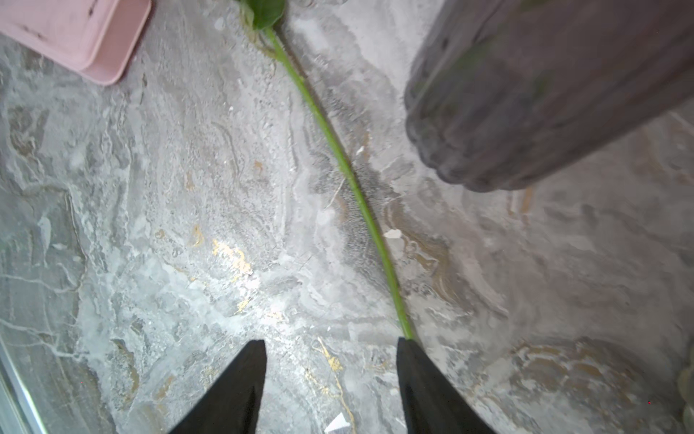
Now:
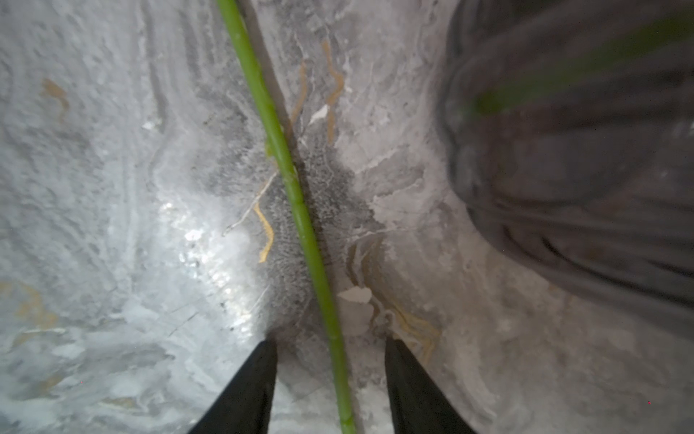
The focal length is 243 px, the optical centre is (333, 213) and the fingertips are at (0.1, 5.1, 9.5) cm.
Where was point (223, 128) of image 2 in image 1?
[320, 164]
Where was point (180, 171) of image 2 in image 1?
[303, 186]
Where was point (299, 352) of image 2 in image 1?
[366, 273]
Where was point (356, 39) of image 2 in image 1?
[371, 119]
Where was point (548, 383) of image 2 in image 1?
[538, 282]
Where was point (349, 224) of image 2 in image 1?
[382, 196]
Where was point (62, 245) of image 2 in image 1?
[255, 228]
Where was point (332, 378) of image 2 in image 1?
[388, 290]
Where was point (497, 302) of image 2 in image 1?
[478, 227]
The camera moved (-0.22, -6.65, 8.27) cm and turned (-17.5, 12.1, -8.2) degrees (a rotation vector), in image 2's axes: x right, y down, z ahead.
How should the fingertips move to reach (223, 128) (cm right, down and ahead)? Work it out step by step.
In image 1: (320, 164)
Lens distortion: small
Corrected for the turn = (320, 164) rotated by (17.5, -12.1, 8.2) degrees = (276, 70)
Shift in y = 70 - 128 = -58 px
Pixels from centre = 70 - 213 = -143 px
Depth = (focal length * move down - pixels from centre * move ahead) / shift = (243 * (-6.65) - (-143) * 8.27) / (-58) = (-1615.95 - (-1182.61)) / (-58) = -433.34 / (-58) = 7.5 cm
Right of the camera: about -3.4 cm
Down from the camera: about -2.5 cm
Offset = (right, down, depth) - fingertips = (-3.4, -2.5, 7.5) - (0.1, 5.1, 9.5) = (-3.5, -7.6, -2.0) cm
Between the fingers? no
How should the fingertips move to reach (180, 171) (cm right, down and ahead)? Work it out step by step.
In image 1: (303, 186)
Lens distortion: small
Corrected for the turn = (303, 186) rotated by (17.5, -12.1, 8.2) degrees = (254, 93)
Shift in y = 93 - 171 = -78 px
Pixels from centre = 93 - 213 = -120 px
Depth = (focal length * move down - pixels from centre * move ahead) / shift = (243 * (-6.65) - (-120) * 8.27) / (-78) = (-1615.95 - (-992.4)) / (-78) = -623.55 / (-78) = 8.0 cm
Right of the camera = (x - centre x) * depth / focal length = (180 - 333) * 8.0 / 243 = -5.0 cm
Down from the camera = (y - centre y) * depth / focal length = (171 - 213) * 8.0 / 243 = -1.4 cm
Offset = (right, down, depth) - fingertips = (-5.0, -1.4, 8.0) - (0.1, 5.1, 9.5) = (-5.1, -6.5, -1.5) cm
Between the fingers? no
